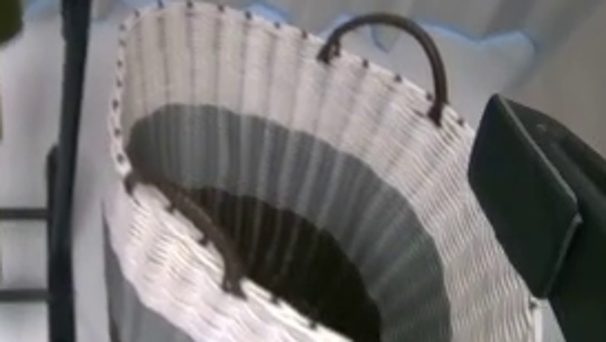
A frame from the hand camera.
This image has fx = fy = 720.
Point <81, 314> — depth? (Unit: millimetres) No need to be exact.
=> Approximately 1005 mm.
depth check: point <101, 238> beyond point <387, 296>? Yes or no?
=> Yes.
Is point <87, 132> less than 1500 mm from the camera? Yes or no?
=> Yes.
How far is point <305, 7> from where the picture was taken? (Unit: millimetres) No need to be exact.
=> Approximately 1480 mm.
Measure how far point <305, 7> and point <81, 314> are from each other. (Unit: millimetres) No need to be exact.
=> Approximately 789 mm.
